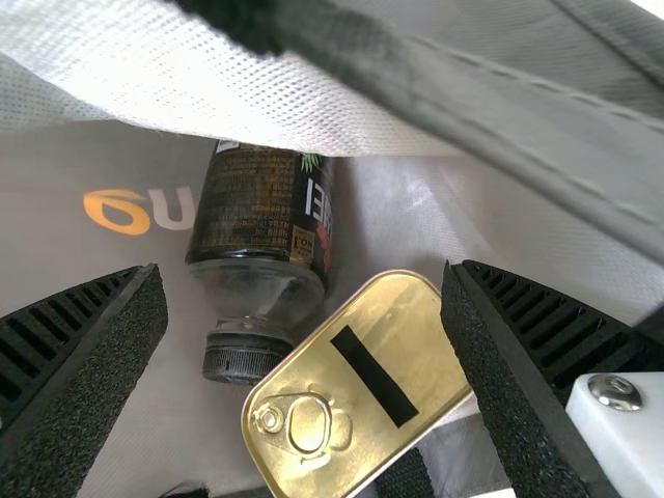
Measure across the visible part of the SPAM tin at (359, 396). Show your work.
Physical span: about 5.9 cm
Endpoints: (307, 338), (406, 449)
Span in pixels = sqrt((406 - 307)^2 + (449 - 338)^2) = 149 px
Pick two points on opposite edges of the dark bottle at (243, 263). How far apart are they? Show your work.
Physical span: about 6.6 cm
Endpoints: (185, 254), (327, 277)
Span in pixels = sqrt((327 - 185)^2 + (277 - 254)^2) = 144 px
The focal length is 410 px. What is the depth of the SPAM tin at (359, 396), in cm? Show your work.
Depth = focal length * physical span / span in pixels = 410 * 5.9 / 149 = 16.2 cm
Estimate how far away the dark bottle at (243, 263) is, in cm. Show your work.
Depth = focal length * physical span / span in pixels = 410 * 6.6 / 144 = 18.8 cm
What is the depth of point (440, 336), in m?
0.17
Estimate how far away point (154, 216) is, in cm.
24.3
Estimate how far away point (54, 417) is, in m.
0.07
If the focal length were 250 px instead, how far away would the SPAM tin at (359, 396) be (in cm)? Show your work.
Depth = focal length * physical span / span in pixels = 250 * 5.9 / 149 = 9.9 cm
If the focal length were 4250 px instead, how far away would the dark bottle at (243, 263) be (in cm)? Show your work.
Depth = focal length * physical span / span in pixels = 4250 * 6.6 / 144 = 194.8 cm
